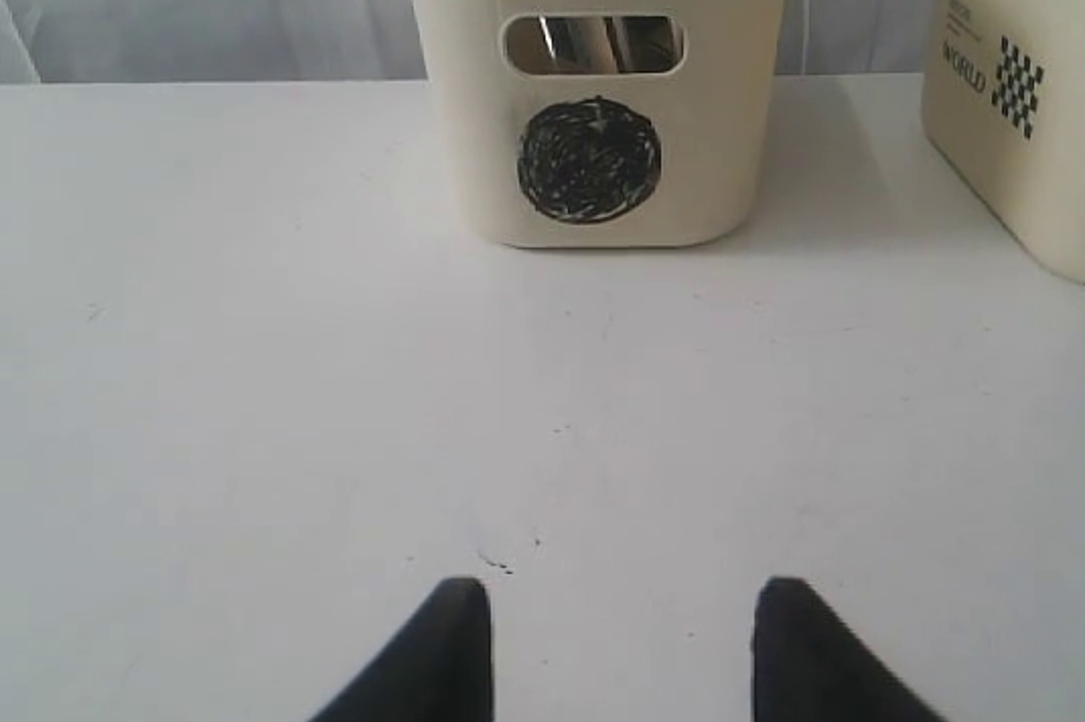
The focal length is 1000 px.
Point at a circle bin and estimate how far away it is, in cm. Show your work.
Location: (564, 159)
Edge pixels: (435, 94), (769, 94)
Span in pixels = 769 - 435 = 334 px
Physical span ≈ 15.3 cm
Depth = focal length · physical span / span in pixels = 1000 · 15.3 / 334 = 45.8 cm
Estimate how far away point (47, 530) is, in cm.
34.9
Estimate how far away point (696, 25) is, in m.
0.417
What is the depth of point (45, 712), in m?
0.289
